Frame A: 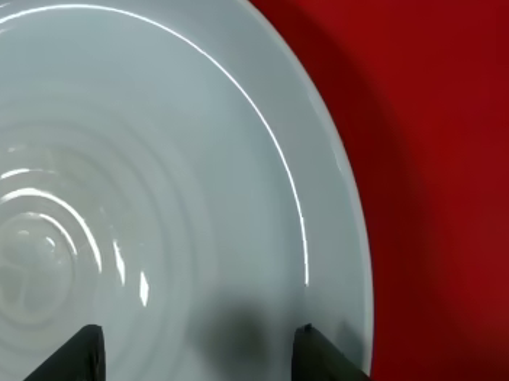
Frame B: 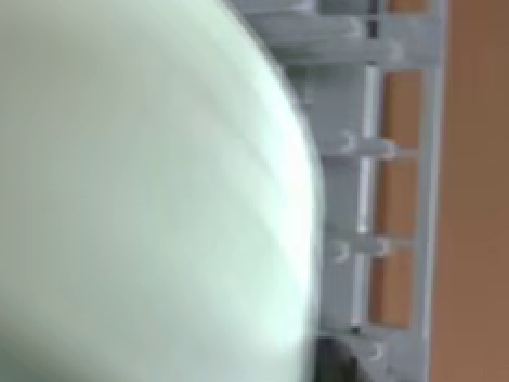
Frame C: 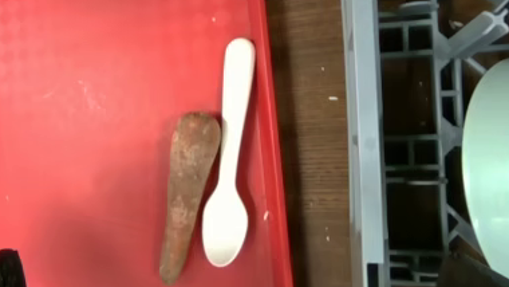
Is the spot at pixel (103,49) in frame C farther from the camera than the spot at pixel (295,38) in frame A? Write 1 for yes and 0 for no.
1
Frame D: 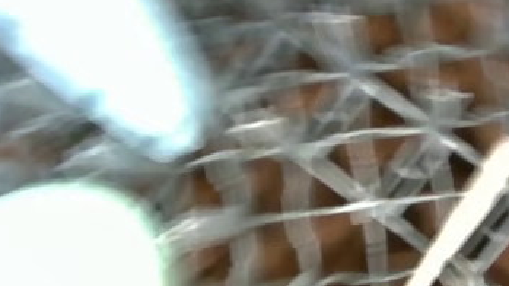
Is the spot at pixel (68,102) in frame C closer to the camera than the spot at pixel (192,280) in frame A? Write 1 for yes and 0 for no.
0
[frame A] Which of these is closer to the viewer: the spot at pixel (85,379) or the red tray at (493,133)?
spot at pixel (85,379)
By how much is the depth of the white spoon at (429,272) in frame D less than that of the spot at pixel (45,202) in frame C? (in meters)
0.108
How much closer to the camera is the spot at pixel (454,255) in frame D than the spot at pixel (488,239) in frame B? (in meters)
0.333
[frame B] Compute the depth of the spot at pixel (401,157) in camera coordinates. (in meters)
0.421
